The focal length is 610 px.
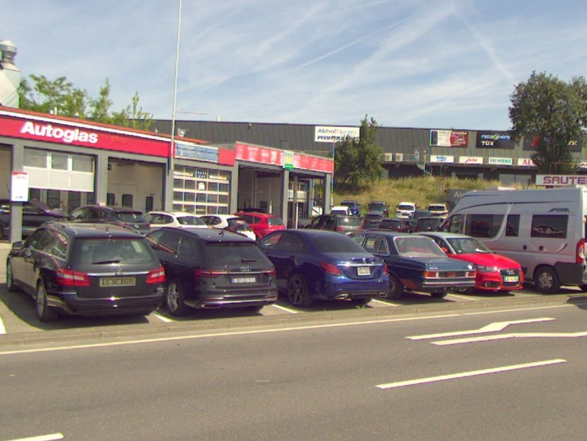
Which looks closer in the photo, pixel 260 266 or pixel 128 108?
pixel 260 266

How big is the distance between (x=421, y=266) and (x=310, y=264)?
8.56 ft

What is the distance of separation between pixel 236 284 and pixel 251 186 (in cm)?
3329

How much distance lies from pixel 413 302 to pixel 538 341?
11.6ft

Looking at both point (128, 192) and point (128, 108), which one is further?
point (128, 108)

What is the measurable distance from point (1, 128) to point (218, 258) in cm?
1539

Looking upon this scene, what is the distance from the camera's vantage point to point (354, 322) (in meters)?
9.99

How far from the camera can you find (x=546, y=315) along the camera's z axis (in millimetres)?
11250

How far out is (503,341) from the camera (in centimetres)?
859

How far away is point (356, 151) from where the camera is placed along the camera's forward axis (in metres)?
73.4

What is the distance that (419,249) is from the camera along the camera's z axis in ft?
47.2

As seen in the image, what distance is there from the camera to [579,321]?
10.5m

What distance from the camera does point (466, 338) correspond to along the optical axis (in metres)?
8.74

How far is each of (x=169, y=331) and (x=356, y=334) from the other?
270 centimetres

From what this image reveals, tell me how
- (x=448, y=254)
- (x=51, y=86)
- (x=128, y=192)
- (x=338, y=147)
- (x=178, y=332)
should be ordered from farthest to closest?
(x=338, y=147), (x=51, y=86), (x=128, y=192), (x=448, y=254), (x=178, y=332)

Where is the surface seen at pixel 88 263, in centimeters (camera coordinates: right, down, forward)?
(-306, 61, 909)

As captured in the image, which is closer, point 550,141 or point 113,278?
point 113,278

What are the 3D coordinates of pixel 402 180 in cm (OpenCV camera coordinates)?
(1310, -463, 7446)

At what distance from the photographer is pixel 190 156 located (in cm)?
2950

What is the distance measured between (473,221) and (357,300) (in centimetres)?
735

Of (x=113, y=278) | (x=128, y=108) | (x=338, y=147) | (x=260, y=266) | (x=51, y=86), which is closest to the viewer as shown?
(x=113, y=278)

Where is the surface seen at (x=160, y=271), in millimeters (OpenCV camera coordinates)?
(-2165, 800, 9960)

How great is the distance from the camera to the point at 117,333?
8662 millimetres
